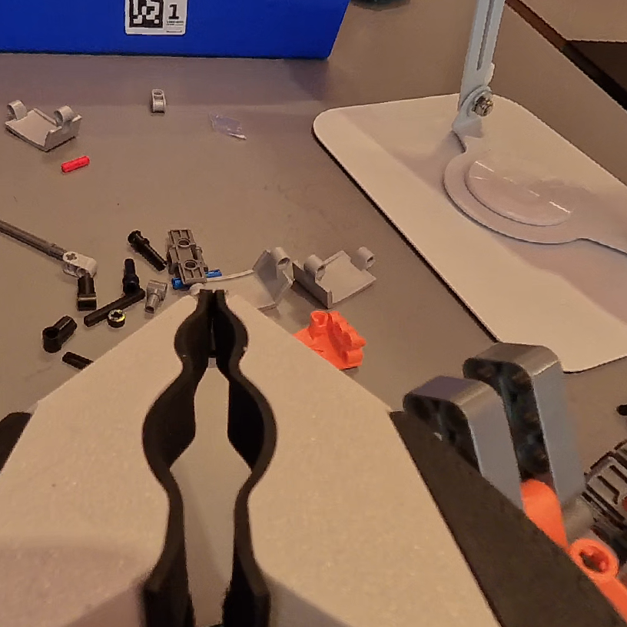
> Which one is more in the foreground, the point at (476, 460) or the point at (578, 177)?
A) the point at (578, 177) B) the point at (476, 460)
B)
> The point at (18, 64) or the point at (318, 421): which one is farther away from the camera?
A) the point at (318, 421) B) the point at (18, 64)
B)
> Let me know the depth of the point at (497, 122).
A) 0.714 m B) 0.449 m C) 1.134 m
B)
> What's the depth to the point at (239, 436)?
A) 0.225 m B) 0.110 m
B)
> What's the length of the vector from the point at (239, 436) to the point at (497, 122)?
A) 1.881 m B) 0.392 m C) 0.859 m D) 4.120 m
B)
